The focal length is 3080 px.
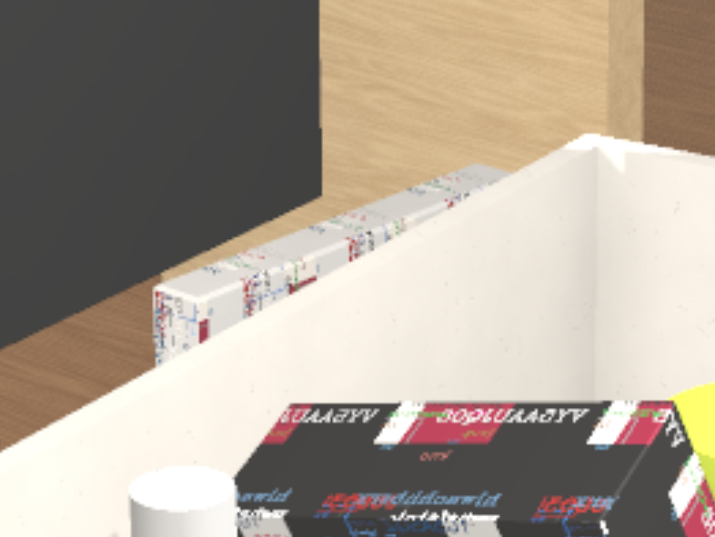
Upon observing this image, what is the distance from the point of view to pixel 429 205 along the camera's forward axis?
282.2cm

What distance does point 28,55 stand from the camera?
136.9 cm

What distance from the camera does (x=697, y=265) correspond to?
154.3 centimetres

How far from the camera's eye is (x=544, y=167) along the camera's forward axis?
1.523m
